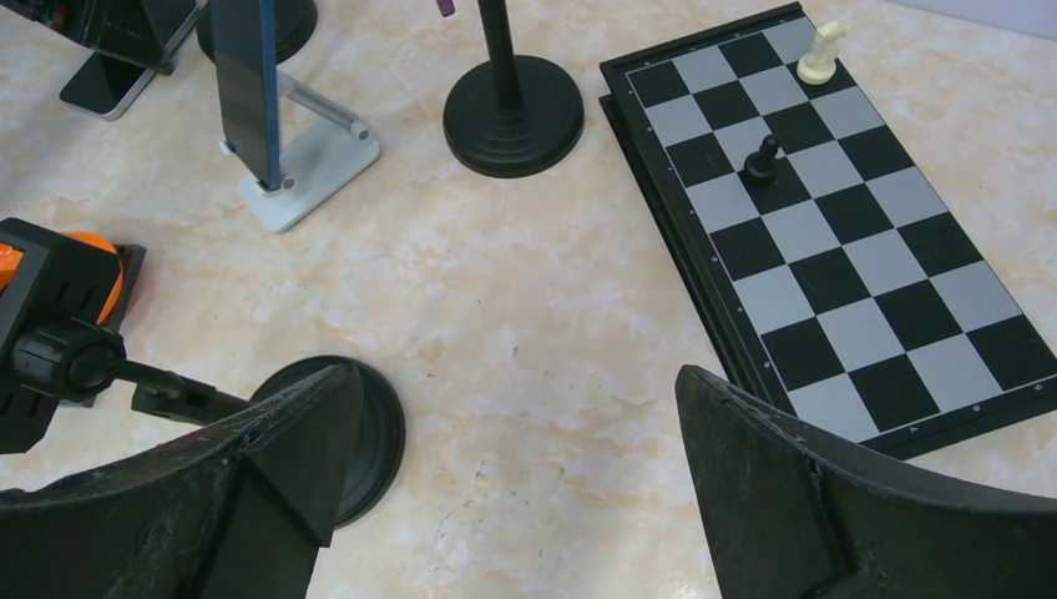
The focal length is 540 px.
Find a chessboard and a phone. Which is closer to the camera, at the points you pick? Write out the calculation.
Chessboard: at (871, 331), depth: about 30.6 cm
Phone: at (254, 111), depth: about 34.3 cm
Depths: 30.6 < 34.3
Answer: chessboard
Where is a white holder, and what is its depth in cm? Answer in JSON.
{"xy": [328, 155], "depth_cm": 43.7}
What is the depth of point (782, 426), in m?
0.10
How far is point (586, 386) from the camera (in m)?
0.35
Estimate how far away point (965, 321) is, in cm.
30.3
